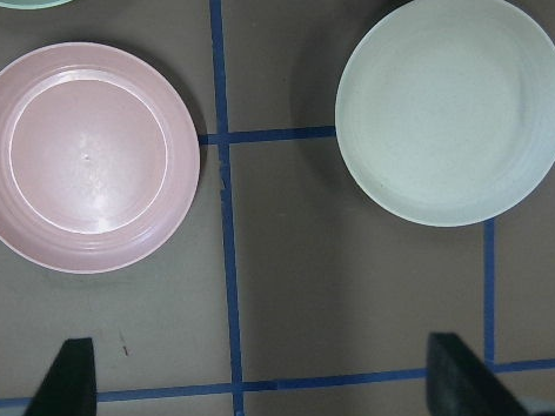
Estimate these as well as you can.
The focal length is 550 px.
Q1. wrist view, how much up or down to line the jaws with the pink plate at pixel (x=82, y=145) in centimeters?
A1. Up by 3 centimetres

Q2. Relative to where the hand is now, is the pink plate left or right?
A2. Left

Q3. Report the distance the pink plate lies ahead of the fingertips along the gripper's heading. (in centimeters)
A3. Approx. 34 centimetres

